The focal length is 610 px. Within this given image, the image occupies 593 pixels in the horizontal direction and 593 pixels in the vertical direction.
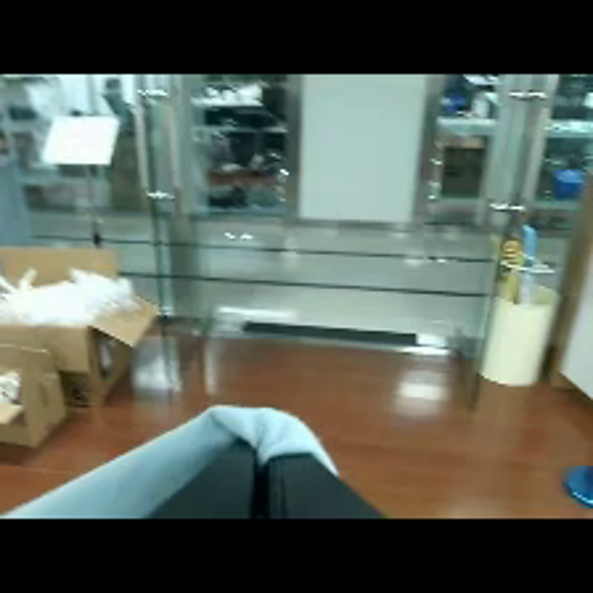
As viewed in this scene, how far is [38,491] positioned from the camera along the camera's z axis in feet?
3.390
